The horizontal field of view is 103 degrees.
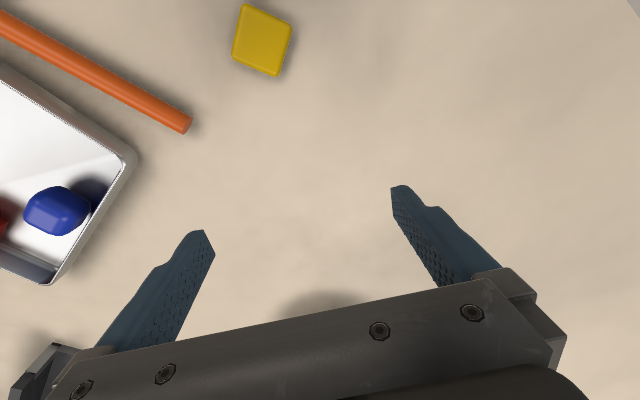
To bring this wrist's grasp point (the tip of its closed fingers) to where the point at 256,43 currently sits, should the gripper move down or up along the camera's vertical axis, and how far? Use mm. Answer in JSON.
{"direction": "up", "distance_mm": 121}

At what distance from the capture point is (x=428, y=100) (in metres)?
0.211

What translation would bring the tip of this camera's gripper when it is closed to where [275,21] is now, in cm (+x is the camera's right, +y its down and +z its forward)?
(-1.8, -13.3, 1.9)

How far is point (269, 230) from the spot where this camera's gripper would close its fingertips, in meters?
0.112

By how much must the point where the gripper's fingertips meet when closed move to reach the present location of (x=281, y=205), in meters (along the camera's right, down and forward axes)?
(-0.025, -0.008, 0.092)

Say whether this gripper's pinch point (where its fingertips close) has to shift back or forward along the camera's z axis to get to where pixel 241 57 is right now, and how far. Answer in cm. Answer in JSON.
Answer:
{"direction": "forward", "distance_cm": 2.7}

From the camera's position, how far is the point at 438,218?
11.0 centimetres

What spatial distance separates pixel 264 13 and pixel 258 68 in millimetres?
33

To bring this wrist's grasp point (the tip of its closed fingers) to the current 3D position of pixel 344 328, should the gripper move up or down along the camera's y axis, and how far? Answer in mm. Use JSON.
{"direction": "down", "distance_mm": 17}

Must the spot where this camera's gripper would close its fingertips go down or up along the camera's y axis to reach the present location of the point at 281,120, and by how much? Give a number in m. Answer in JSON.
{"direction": "up", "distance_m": 0.079}

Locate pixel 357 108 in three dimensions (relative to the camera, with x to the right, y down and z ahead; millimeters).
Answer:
(31, -75, 210)

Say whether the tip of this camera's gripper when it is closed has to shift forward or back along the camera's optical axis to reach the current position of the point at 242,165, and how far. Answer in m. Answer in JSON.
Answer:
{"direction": "forward", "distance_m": 0.072}

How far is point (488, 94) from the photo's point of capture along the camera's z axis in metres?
0.212

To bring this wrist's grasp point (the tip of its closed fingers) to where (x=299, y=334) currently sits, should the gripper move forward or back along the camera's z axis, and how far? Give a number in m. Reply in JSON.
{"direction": "back", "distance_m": 0.092}

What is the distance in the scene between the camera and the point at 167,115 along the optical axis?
7.46 inches

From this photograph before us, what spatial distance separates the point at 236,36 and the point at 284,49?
33mm

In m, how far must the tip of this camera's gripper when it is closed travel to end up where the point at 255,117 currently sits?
0.105

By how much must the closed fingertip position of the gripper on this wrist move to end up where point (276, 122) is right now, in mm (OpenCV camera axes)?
(-23, -77, 58)

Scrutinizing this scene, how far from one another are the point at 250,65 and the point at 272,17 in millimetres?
34

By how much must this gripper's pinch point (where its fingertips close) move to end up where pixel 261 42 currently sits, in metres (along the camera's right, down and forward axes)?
(-0.028, -0.122, 0.024)
